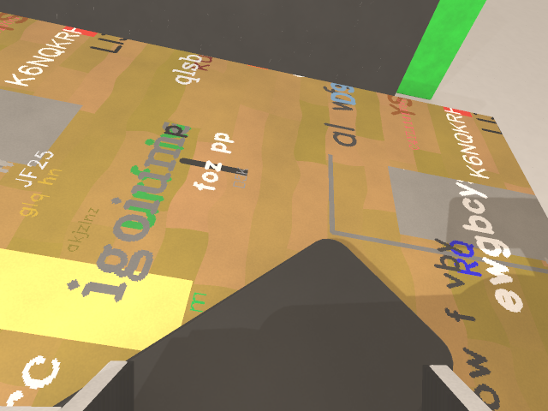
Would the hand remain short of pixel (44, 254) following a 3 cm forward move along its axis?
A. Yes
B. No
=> A. Yes
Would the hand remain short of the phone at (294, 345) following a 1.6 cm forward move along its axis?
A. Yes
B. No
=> A. Yes
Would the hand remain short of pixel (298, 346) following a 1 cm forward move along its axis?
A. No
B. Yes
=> B. Yes
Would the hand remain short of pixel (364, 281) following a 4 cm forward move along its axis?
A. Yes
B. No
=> A. Yes
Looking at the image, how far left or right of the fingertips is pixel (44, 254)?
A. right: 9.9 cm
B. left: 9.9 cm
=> B. left: 9.9 cm
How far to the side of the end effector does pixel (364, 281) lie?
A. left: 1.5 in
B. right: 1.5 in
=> B. right: 1.5 in
